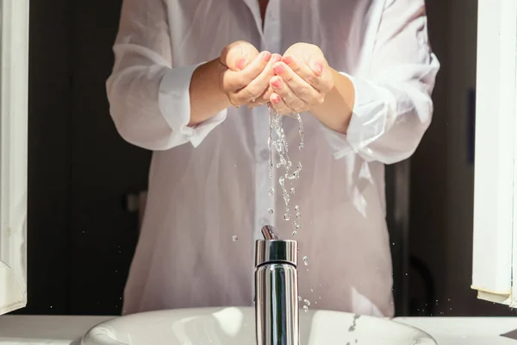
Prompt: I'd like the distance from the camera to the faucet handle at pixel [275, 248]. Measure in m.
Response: Close to 1.005 meters.

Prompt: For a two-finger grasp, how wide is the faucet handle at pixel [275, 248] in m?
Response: Close to 0.049 meters.

